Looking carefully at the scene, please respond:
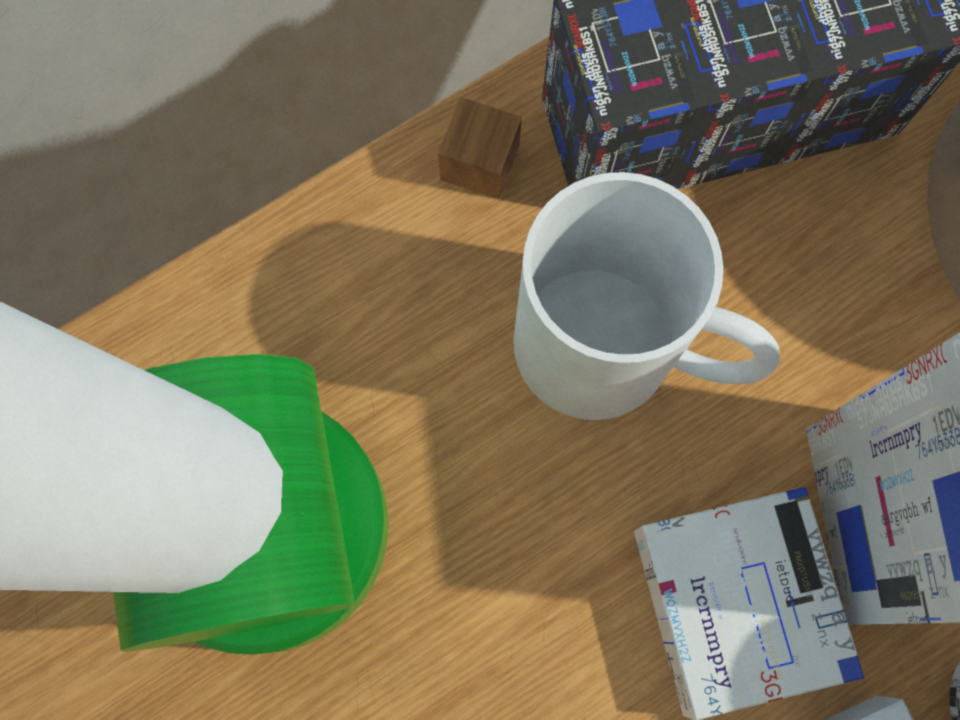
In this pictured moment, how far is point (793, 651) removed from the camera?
1.515ft

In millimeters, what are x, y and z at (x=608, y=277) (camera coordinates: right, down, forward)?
(62, -40, 528)

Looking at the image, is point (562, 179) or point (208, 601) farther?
point (562, 179)

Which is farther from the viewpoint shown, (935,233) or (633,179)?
(935,233)

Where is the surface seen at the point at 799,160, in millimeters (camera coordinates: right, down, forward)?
(159, -99, 547)

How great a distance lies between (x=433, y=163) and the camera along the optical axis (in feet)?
1.792

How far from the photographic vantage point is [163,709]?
0.483 metres

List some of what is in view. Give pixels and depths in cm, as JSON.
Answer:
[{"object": "mug", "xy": [624, 298], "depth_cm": 52.5}]

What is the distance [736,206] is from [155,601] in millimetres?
332

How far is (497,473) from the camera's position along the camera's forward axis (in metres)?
0.509

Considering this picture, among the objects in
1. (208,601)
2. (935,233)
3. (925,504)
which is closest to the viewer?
(208,601)

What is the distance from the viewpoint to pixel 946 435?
368 millimetres

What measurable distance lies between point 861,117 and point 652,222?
0.135m

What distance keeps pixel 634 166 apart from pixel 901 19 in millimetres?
126

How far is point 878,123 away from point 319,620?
1.141 feet

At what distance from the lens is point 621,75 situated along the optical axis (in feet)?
1.498

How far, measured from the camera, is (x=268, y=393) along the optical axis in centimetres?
39.0

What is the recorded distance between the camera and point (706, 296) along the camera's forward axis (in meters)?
0.425
